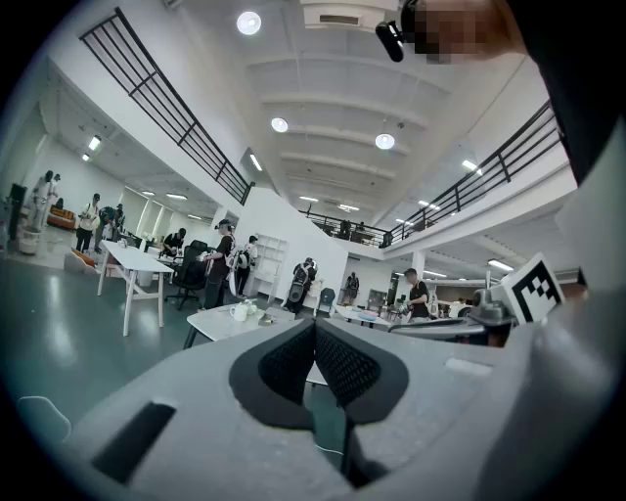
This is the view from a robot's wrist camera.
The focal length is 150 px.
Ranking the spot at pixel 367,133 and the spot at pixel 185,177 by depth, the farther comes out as the spot at pixel 367,133.
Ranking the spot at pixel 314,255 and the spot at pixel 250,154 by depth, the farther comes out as the spot at pixel 250,154.
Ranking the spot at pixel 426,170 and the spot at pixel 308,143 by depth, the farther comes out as the spot at pixel 308,143.
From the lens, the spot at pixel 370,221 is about 9.82 m away.
